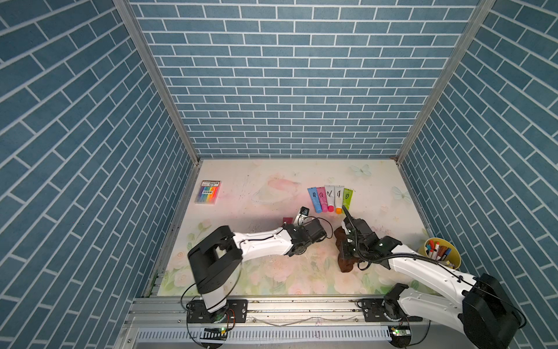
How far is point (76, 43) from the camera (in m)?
0.558
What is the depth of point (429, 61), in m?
0.863
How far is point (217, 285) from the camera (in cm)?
47.3
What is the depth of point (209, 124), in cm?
108.9
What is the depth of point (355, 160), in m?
1.257
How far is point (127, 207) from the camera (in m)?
0.740
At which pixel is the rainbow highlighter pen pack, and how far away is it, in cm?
(207, 193), 106.3 cm
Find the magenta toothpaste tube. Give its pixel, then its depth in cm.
(321, 190), 108.7 cm
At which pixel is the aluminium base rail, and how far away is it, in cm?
(270, 323), 73.4 cm
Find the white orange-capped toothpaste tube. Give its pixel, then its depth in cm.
(339, 190), 107.4 cm
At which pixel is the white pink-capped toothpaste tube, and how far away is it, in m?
(329, 189), 1.083 m
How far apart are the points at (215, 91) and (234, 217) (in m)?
0.577
